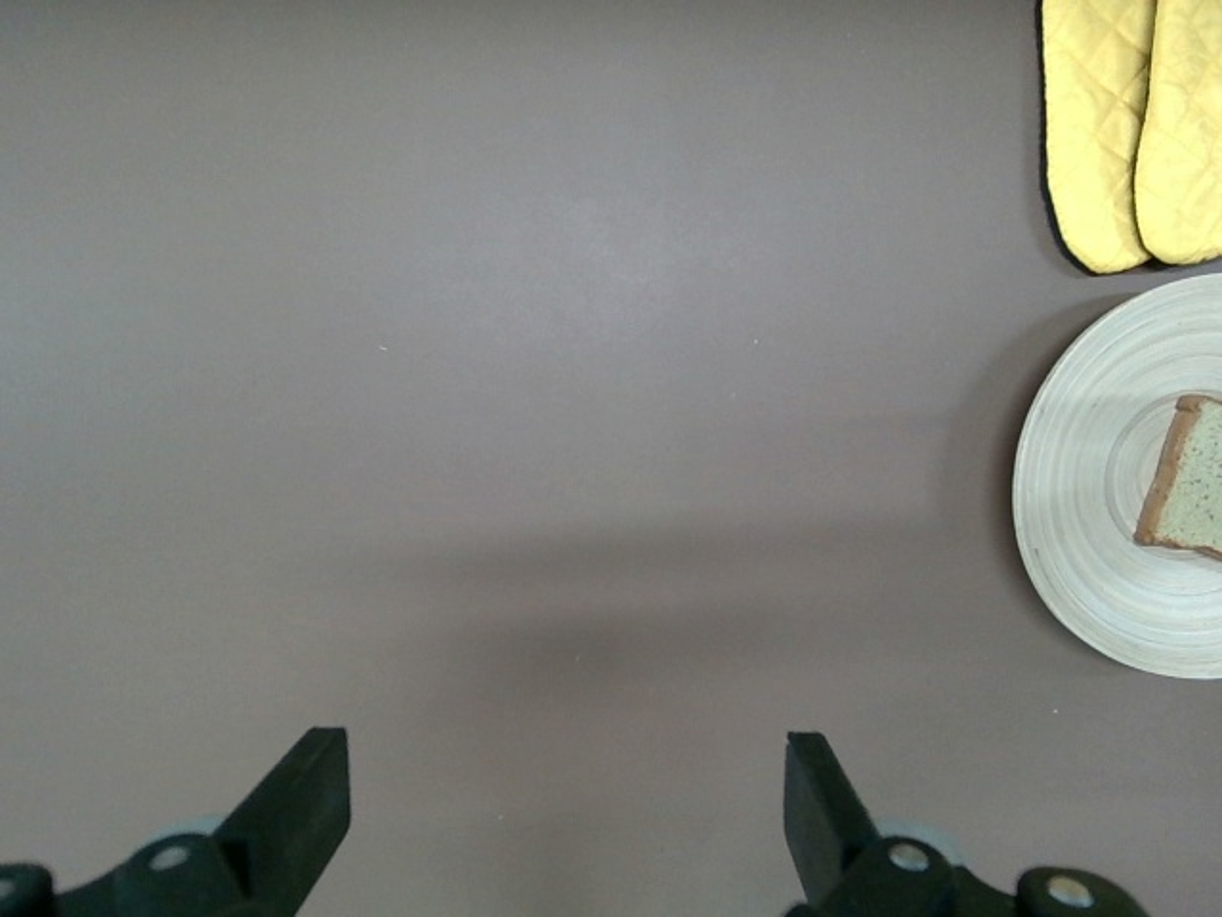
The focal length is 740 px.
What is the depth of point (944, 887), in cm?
9.8
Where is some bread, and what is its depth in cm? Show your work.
Position in the image: (1180, 511)
Opposite edges: (1178, 404), (1178, 547)
Size in the image = 547 - 404 = 143 px
Physical size ≈ 10.9 cm
Depth = focal length · physical size / size in the image = 740 · 10.9 / 143 = 56.4 cm
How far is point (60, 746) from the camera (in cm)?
58.9
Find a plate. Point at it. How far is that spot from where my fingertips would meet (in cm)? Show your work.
Where the fingertips would meet: pixel (570, 746), depth ≈ 16.4 cm
Plate: pixel (1138, 602), depth ≈ 56.3 cm
Ahead = object depth - fingertip depth = 56.3 - 16.4 = 39.9 cm
Right of the fingertips ≈ 41.1 cm
Down from the fingertips ≈ 4.2 cm
Straight-line distance = √(ahead² + right² + down²) = √(39.9² + 41.1² + 4.2²) = 57.4 cm
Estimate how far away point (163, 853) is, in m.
0.103
